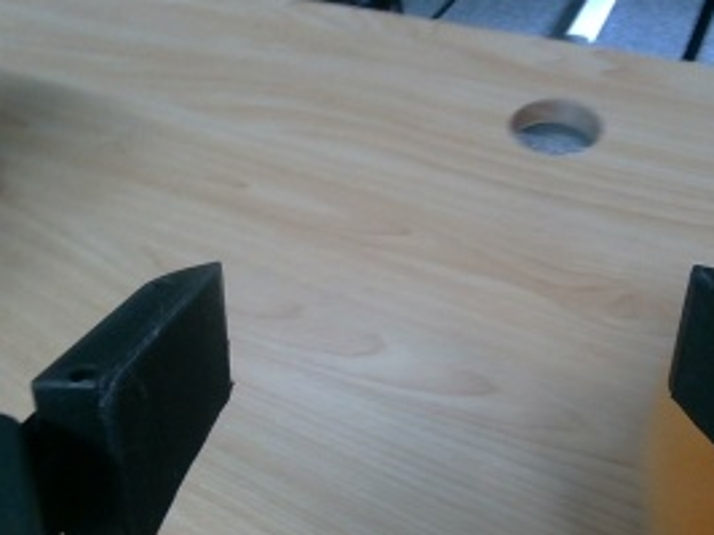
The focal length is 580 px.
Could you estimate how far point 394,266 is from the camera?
27.3 centimetres

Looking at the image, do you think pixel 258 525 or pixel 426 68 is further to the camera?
pixel 426 68

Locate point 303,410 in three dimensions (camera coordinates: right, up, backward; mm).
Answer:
(-21, -57, -233)

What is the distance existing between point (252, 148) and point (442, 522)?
23.3cm

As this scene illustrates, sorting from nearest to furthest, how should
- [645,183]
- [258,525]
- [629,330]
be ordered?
[258,525] → [629,330] → [645,183]

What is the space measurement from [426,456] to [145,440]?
0.520ft

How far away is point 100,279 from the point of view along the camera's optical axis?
0.296 m

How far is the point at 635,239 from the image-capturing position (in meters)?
0.262

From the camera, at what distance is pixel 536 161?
0.304 meters

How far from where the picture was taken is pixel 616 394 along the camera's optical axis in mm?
217

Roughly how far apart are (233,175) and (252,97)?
2.87 inches

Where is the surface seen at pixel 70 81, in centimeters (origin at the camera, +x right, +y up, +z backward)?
(-20.1, 13.1, -42.2)

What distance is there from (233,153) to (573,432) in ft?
0.784

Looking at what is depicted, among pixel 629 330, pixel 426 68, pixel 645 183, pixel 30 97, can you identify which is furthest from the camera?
pixel 30 97

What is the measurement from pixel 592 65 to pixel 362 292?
21.4 centimetres

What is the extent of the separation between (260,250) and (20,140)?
8.07 inches

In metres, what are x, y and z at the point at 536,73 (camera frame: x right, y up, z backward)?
(0.111, 0.119, -0.352)

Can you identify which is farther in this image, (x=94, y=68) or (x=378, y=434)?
(x=94, y=68)

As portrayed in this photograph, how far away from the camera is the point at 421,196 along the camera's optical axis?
29.9cm

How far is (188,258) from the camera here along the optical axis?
296 millimetres

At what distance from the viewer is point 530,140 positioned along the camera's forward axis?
33.0cm

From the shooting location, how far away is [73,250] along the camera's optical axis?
0.312 meters

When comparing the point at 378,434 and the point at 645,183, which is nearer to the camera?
the point at 378,434
